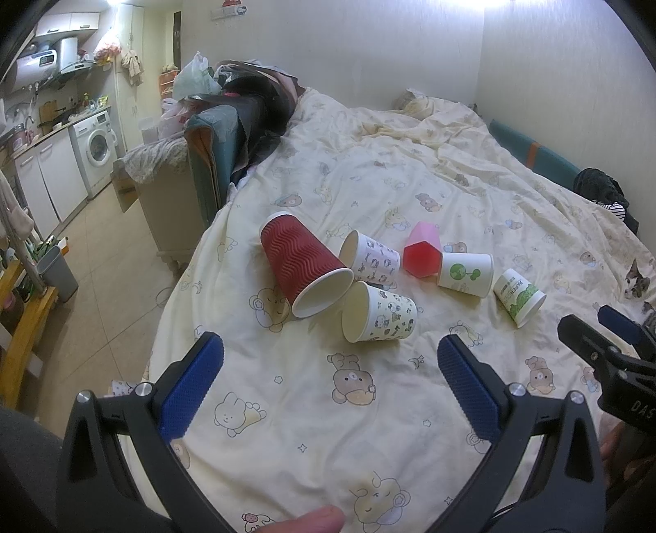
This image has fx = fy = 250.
The physical length of the red ribbed cup comes to roughly 5.3 inches.
A gripper closing on the red ribbed cup needs an opening of about 2.8 inches.
Between the red ribbed cup and the cream cartoon-print duvet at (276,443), the object deeper in the scene is the red ribbed cup.
The red ribbed cup at (310,276) lies at a distance from the cream cartoon-print duvet at (276,443) of about 7.0 inches.
